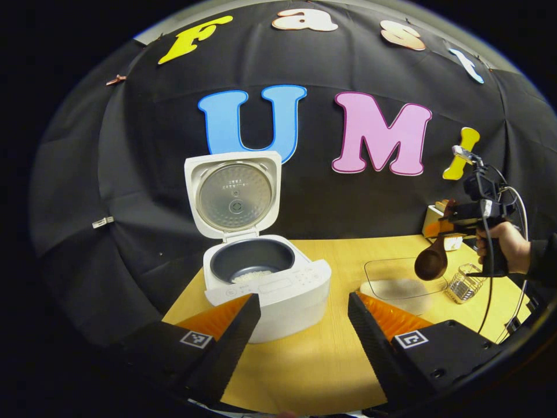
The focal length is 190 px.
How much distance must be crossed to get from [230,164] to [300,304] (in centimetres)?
36.1

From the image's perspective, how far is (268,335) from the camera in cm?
27.5

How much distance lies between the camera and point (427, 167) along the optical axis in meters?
0.51

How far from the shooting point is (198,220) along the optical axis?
44.1 centimetres

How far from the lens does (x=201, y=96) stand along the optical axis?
454 mm

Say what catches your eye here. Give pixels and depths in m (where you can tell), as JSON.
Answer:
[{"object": "wire chopstick holder", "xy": [466, 284]}, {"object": "rice cooker", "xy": [267, 284], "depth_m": 0.270}, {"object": "dark inner pot", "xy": [251, 268], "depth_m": 0.516}]

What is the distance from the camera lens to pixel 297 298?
248 millimetres

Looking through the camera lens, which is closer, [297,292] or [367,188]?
[297,292]

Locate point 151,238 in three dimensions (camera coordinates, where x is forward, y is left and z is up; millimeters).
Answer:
(650, 546, -136)

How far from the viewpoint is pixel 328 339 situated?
0.30 meters

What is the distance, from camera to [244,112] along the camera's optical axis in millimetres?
483

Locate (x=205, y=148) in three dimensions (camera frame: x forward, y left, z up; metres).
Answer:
(0.547, 0.245, 0.220)

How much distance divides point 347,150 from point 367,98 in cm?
20.4

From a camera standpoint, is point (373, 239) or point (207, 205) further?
point (373, 239)

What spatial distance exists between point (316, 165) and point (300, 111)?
0.20 meters

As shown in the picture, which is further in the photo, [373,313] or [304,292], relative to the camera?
[304,292]

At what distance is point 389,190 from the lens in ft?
1.93

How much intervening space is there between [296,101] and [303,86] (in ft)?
0.19
